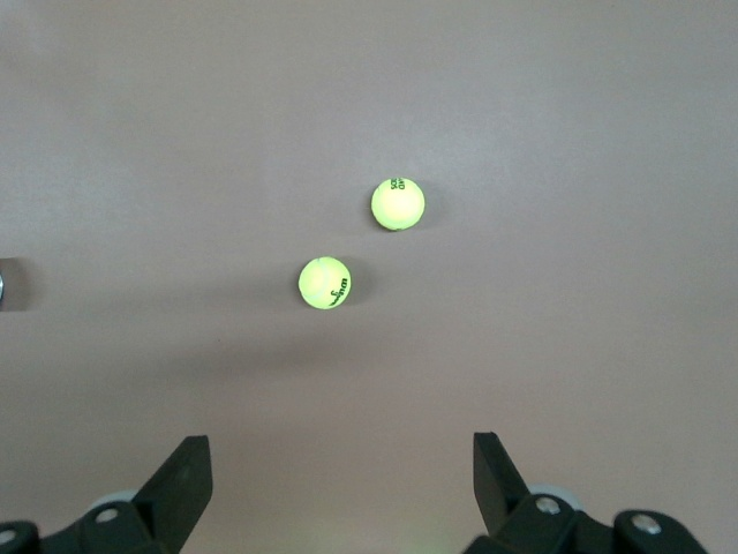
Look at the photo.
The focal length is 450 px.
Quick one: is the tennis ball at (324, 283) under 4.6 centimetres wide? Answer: no
